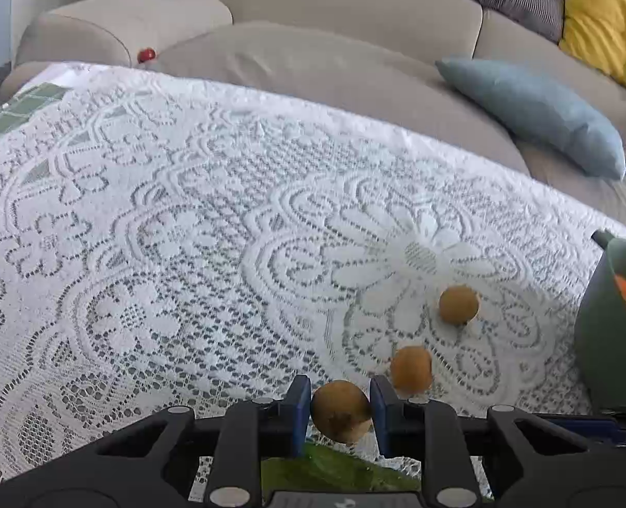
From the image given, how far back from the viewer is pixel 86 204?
25.6 cm

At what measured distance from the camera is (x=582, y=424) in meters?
0.135

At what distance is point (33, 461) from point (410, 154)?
45.4 cm

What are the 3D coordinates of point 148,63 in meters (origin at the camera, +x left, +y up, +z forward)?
(0.290, 0.337, 0.573)

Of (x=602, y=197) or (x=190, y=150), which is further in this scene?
(x=602, y=197)

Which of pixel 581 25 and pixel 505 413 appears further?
pixel 581 25

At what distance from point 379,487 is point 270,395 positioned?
0.248 feet

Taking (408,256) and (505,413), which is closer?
(505,413)

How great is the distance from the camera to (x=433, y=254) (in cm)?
29.9

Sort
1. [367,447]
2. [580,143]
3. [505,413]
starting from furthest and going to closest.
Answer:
[580,143]
[367,447]
[505,413]

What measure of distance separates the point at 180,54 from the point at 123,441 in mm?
695

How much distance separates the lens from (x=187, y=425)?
0.285 feet

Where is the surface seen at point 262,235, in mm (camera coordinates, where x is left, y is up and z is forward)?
(36, 13, 271)

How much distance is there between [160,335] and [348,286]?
0.123 meters

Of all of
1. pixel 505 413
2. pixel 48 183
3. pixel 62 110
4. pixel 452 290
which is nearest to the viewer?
pixel 505 413

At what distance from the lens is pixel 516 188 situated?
46.2cm

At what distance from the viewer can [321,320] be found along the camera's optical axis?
225 millimetres

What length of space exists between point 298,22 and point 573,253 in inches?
40.01

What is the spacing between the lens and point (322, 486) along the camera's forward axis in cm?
12.1

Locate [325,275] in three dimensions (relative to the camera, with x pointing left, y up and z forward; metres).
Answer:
(-0.008, -0.014, 0.254)

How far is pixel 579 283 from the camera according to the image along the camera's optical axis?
0.332 meters

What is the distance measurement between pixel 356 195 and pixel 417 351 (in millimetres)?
179

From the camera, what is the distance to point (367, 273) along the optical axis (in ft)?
0.868
